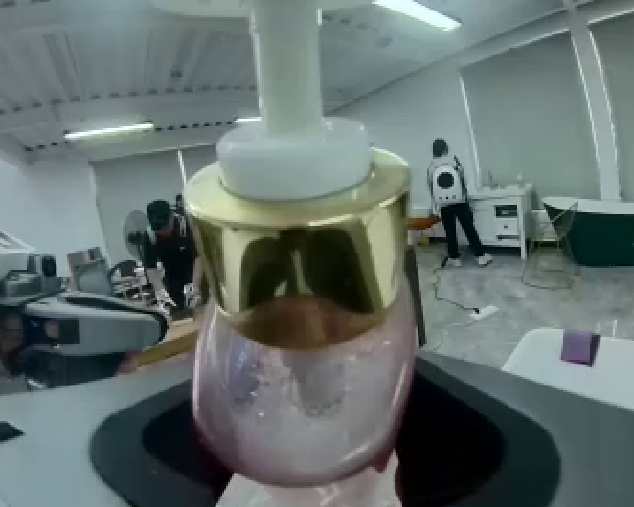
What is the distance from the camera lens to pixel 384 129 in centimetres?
459.1

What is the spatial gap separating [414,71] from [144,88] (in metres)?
3.914

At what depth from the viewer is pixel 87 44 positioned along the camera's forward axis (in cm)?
169.9

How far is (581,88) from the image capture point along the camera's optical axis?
7.540 ft

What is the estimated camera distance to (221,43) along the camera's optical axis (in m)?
2.363

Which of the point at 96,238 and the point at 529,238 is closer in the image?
the point at 529,238

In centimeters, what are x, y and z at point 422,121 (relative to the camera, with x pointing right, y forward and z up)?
(166.3, 404.8, 203.3)

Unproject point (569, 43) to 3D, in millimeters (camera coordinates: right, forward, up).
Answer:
(3043, 2160, 2361)

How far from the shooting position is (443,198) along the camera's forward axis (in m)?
3.376

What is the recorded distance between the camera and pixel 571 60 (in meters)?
2.236

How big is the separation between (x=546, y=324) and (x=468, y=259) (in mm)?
1769

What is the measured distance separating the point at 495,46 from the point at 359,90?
241.8 cm

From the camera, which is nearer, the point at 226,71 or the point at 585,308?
the point at 585,308

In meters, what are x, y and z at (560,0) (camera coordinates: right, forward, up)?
(2.733, 1.826, 2.662)

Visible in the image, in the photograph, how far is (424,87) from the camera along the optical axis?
380.9 centimetres

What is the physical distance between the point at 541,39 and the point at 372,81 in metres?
2.711

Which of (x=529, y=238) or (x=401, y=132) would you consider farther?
(x=401, y=132)

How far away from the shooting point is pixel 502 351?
1.766 m

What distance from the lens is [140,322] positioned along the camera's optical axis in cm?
21.3

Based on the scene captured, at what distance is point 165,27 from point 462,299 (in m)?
3.649

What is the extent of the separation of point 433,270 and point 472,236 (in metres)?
0.646

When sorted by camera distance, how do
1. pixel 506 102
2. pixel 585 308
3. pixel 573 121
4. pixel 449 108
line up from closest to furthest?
pixel 585 308, pixel 573 121, pixel 506 102, pixel 449 108

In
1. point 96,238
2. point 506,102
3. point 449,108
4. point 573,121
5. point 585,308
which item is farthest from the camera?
point 96,238
